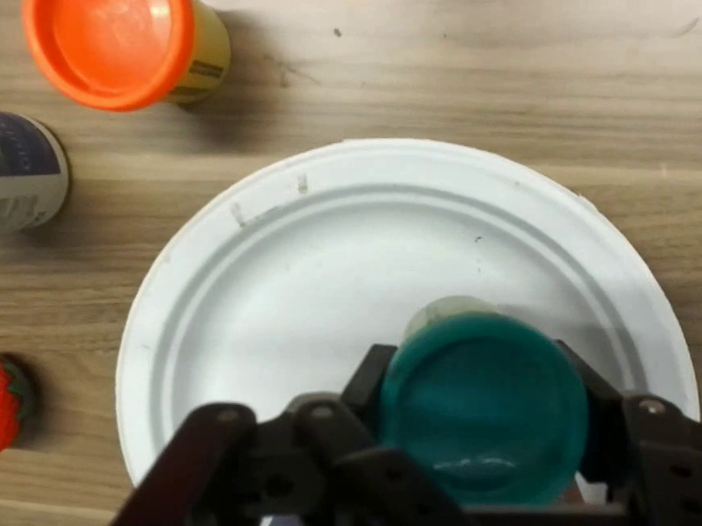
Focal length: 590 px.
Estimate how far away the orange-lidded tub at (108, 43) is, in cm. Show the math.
Physical span ~ 6.5 cm
Edge pixels: (32, 56), (230, 56)
Apparent span = 230 - 32 = 198 px
Depth = focal length * physical span / apparent span = 590 * 6.5 / 198 = 19.4 cm
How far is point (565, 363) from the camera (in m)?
0.138
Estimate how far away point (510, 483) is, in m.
0.140
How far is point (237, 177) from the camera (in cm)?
23.1
